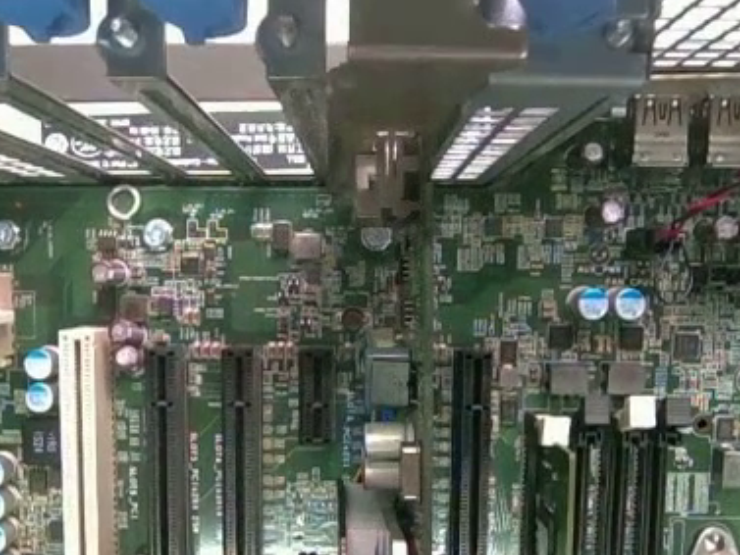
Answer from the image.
Where along the depth axis is the glossy green motherboard near (264, 291), counting from the camera in inches? Format: JSON

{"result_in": 8.2}

How far is point (580, 361) from me, looking through this camera in inches? Format: JSON

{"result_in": 8.2}

how far apart point (287, 61) and point (580, 361)
Measure in inches. Format: JSON

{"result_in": 5.4}

whats closer to the camera point (161, 255) or point (287, 61)
Format: JSON

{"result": "point (287, 61)"}

Depth reading at point (448, 36) in inches? Format: JSON

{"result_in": 3.7}

